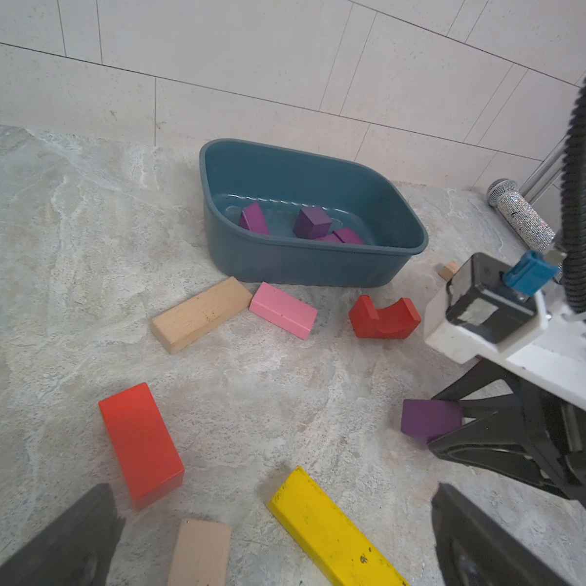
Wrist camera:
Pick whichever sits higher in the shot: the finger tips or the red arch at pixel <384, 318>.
the red arch at pixel <384, 318>
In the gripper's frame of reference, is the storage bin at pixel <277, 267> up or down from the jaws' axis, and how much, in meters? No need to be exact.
down by 0.04 m
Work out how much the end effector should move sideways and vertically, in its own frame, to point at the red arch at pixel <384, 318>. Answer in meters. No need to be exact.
right by 0.11 m / down by 0.08 m
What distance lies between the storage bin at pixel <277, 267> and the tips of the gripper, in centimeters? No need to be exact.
25 cm
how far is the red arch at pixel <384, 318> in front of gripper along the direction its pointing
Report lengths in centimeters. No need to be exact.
22 cm
